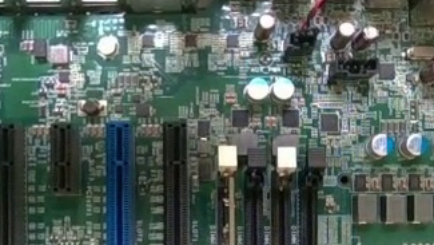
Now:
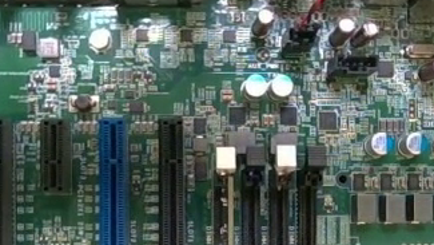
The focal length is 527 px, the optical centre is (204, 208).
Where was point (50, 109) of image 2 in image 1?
[60, 113]
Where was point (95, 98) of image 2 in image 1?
[103, 102]
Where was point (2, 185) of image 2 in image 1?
[14, 186]
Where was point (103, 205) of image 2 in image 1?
[109, 205]
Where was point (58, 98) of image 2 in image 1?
[67, 102]
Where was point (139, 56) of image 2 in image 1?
[145, 62]
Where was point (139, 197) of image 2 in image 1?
[145, 197]
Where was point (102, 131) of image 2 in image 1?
[108, 134]
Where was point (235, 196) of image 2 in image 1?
[237, 196]
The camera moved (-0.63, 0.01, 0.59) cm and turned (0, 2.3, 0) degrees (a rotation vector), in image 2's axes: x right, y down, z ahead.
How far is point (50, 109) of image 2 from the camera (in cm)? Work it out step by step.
In image 1: (60, 113)
Lens distortion: small
With the camera's turn undone = (60, 113) rotated by (0, -2.3, 0) degrees = (37, 112)
Parallax in x = 37 - 50 = -13 px
Pixels from centre = 37 - 204 = -167 px
Depth = (focal length * move right - pixels from centre * move ahead) / parallax = (527 * (-0.63) - (-167) * 0.59) / (-13) = (-332.01 - (-98.53)) / (-13) = -233.48 / (-13) = 18.0 cm
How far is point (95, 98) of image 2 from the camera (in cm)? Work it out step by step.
In image 1: (103, 102)
Lens distortion: small
With the camera's turn undone = (103, 102) rotated by (0, -2.3, 0) degrees = (81, 101)
Parallax in x = 81 - 95 = -14 px
Pixels from centre = 81 - 204 = -123 px
Depth = (focal length * move right - pixels from centre * move ahead) / parallax = (527 * (-0.63) - (-123) * 0.59) / (-14) = (-332.01 - (-72.57)) / (-14) = -259.44 / (-14) = 18.5 cm
